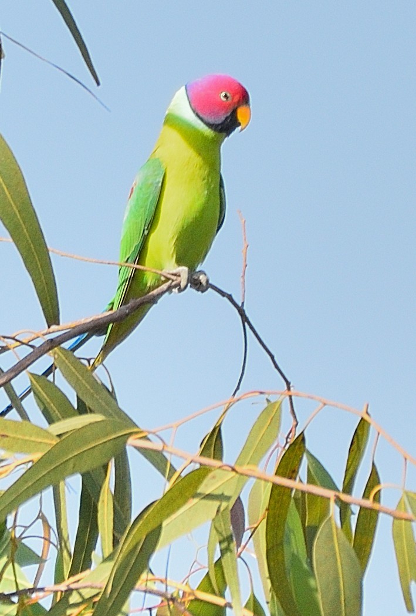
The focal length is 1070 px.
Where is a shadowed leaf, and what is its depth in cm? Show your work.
Pixel: (352, 472)
Endpoints: (348, 539), (362, 417)
Apparent size = sqrt((362 - 348)^2 + (539 - 417)^2) = 123 px
Physical size: about 6.9 cm
Distance from the camera = focal length * physical size / apparent size = 1070 * 6.9 / 123 = 60.0 cm
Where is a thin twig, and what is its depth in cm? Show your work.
Pixel: (263, 346)
Endpoints: (210, 282), (297, 424)
Apparent size = sqrt((297 - 210)^2 + (424 - 282)^2) = 167 px
Physical size: about 10.4 cm
Distance from the camera = focal length * physical size / apparent size = 1070 * 10.4 / 167 = 66.6 cm
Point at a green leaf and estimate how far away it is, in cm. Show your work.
Pixel: (225, 480)
Endpoints: (161, 546), (280, 410)
Apparent size = sqrt((280 - 161)^2 + (546 - 410)^2) = 181 px
Physical size: about 10.0 cm
Distance from the camera = focal length * physical size / apparent size = 1070 * 10.0 / 181 = 59.1 cm
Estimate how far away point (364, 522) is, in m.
0.599
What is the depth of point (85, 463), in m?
0.551
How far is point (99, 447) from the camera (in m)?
0.556
